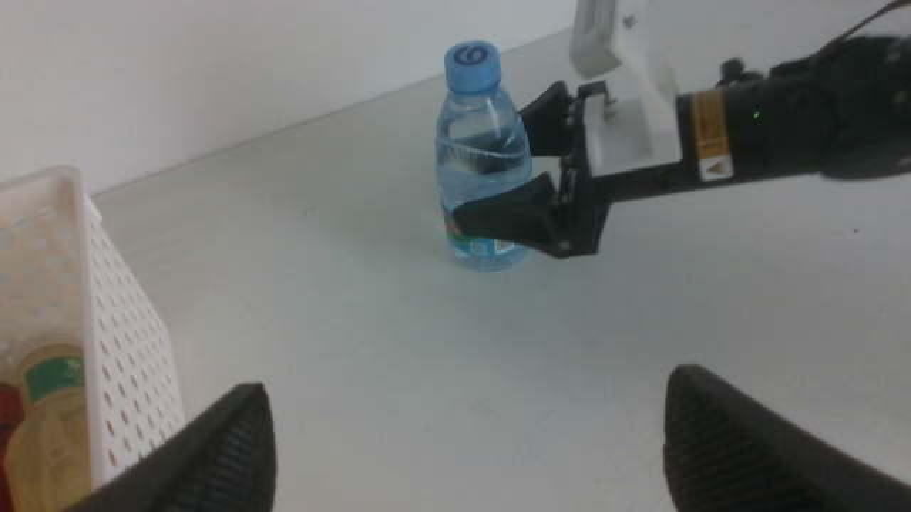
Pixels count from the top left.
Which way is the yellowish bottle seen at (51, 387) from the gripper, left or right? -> Hmm, left.
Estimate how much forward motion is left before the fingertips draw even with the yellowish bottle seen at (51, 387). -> 227 millimetres along the approach axis.
